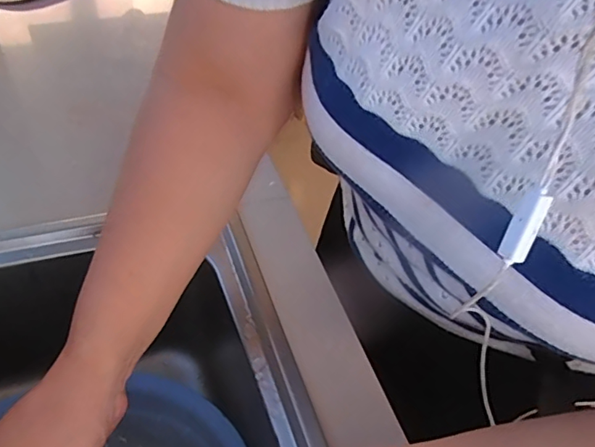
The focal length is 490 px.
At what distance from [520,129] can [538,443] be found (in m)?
0.15

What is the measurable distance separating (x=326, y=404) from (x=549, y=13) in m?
0.27

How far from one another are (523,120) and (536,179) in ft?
0.08

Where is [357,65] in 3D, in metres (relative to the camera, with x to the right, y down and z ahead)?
(0.025, -0.072, 0.247)

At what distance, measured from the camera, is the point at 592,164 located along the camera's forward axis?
0.20 meters

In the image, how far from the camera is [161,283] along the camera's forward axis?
307 millimetres

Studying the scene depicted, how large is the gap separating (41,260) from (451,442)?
340 millimetres

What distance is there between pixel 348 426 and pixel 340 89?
0.22 meters

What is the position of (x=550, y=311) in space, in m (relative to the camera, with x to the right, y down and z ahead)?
(0.107, 0.040, 0.228)

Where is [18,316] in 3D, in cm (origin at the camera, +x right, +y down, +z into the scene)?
(-26.4, 8.8, 42.7)

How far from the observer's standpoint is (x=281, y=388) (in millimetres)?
342

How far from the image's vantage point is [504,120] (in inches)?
8.48

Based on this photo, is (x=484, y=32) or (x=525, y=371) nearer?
(x=484, y=32)

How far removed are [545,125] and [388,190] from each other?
80 mm

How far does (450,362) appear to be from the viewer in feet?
1.47

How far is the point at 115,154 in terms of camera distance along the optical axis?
491 millimetres

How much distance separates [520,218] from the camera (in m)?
0.19

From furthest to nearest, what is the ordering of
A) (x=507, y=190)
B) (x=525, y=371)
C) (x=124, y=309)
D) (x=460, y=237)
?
(x=525, y=371), (x=124, y=309), (x=460, y=237), (x=507, y=190)

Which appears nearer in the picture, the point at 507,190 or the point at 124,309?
the point at 507,190

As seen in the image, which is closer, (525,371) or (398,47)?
(398,47)

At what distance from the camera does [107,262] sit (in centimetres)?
29.3

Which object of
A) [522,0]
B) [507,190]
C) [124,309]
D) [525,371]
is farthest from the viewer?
[525,371]

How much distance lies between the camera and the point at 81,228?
41.1cm
